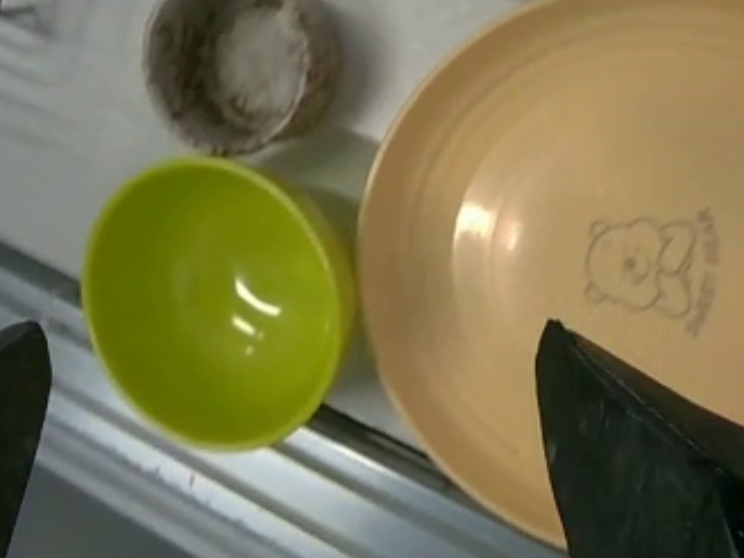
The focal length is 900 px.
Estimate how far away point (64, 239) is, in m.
0.429
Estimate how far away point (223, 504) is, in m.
0.414
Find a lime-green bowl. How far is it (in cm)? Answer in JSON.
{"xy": [218, 296], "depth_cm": 37.8}
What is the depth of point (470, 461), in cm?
33.4
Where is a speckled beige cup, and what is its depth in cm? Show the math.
Pixel: (243, 57)
Endpoints: (153, 17), (325, 110)
Apparent span = √((325 − 153)² + (110 − 17)²) = 196 px
Actual span ≈ 7.6 cm
Distance from the camera = focal length × actual span / apparent span = 900 × 7.6 / 196 = 34.9 cm
